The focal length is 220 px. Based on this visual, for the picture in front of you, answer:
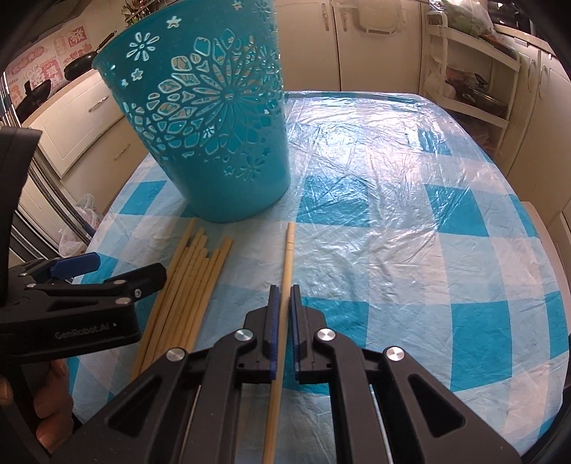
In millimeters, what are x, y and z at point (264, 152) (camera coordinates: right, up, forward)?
(-14, 57, 137)

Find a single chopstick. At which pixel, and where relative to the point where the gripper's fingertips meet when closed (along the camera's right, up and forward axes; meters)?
(287, 257), offset (0.001, 0.024, 0.017)

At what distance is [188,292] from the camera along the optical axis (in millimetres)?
139

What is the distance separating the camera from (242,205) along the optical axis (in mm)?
161

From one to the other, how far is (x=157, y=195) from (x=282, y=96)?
0.178 meters

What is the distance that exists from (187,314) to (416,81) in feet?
3.621

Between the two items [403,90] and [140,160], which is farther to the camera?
[140,160]

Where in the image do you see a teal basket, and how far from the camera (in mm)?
(214,125), 103 mm

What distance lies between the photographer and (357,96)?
29.0 centimetres

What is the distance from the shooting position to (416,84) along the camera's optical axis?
655mm

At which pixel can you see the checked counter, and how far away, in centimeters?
(393, 214), 15.3 centimeters

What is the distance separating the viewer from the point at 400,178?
173 mm

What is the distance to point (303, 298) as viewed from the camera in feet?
0.422

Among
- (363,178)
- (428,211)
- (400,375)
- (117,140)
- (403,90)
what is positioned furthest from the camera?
(117,140)

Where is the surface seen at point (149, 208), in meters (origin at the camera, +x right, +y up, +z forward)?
(-0.149, 0.034, 0.208)

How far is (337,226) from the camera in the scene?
155 millimetres

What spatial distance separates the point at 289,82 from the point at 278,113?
96.9cm

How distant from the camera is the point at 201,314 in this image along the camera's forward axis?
0.128 metres

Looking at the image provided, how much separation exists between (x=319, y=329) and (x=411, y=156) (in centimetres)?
20.1

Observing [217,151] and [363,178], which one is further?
[363,178]
